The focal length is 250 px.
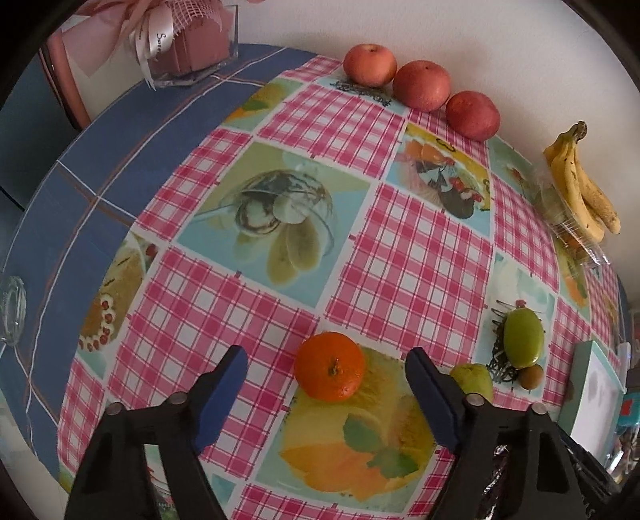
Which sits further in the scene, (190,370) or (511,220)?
(511,220)

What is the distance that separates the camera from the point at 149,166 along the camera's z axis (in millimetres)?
174

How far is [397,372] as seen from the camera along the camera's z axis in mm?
152

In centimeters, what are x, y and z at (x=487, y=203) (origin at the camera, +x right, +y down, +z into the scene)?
(17.2, -8.2, 20.8)

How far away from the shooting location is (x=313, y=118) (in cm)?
20.8

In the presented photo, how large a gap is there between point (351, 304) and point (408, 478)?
0.14 meters

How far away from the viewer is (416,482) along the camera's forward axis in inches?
4.99

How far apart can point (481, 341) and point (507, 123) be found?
0.36 metres

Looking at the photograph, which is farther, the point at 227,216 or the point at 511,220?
the point at 511,220

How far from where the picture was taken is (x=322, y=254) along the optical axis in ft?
0.55

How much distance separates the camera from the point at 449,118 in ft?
0.79

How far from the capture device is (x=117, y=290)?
13.9 centimetres

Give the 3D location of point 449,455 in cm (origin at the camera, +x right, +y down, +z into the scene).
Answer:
(9.7, 13.4, 13.6)

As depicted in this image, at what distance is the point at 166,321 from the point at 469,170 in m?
0.32

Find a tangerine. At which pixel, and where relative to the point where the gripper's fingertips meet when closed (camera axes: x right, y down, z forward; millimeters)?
(331, 366), offset (4, 8, -13)

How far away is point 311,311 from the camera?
0.16 metres

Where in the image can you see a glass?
(12,312)

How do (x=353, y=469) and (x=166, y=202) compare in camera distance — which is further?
(x=166, y=202)

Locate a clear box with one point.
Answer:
(187,43)

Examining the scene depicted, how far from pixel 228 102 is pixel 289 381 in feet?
0.95
